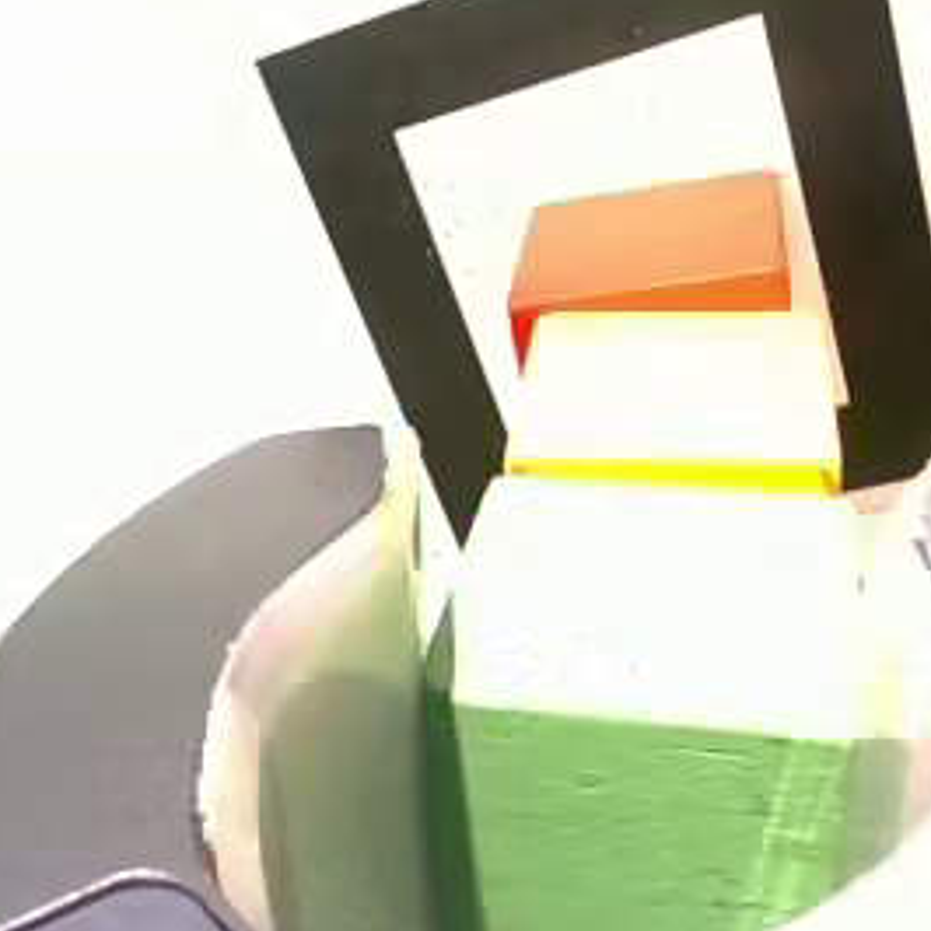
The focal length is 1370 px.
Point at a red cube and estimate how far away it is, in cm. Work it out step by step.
Position in the image: (656, 246)
Opposite edges: (512, 288), (784, 237)
Size in pixels = sqrt((784 - 512)^2 + (288 - 237)^2) = 277 px
Physical size: about 4.0 cm
Distance = focal length * physical size / size in pixels = 1370 * 4.0 / 277 = 19.8 cm
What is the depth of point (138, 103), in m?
0.234
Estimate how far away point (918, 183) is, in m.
0.219
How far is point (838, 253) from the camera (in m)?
0.228
